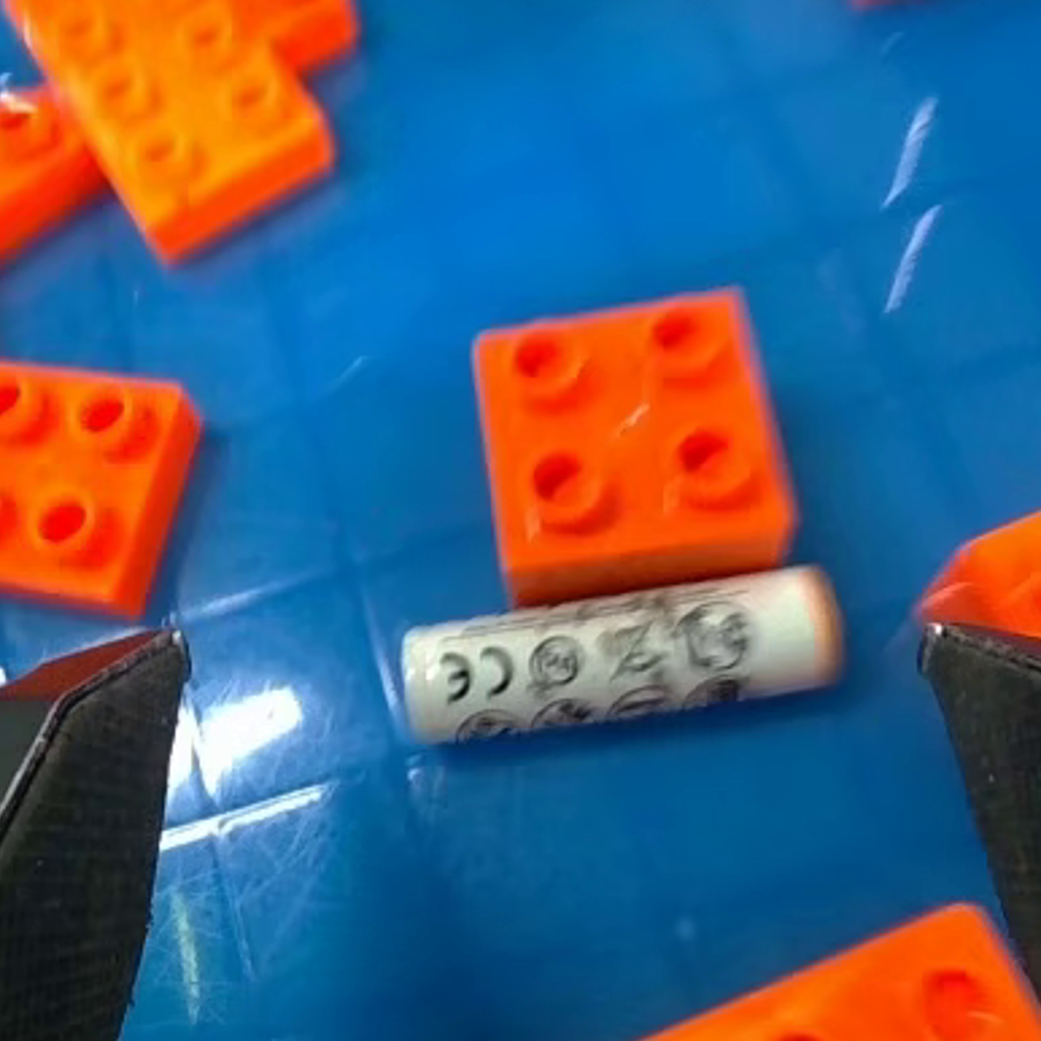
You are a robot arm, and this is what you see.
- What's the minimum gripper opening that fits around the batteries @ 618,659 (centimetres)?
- Maybe 1.4 centimetres.
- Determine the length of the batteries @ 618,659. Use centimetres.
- around 5.0 centimetres
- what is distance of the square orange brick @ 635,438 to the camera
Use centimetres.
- 12.7 centimetres from the camera.
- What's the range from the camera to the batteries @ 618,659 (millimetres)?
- Roughly 121 millimetres from the viewpoint.
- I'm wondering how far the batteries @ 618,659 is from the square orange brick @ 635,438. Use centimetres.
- My estimate is 2.7 centimetres.
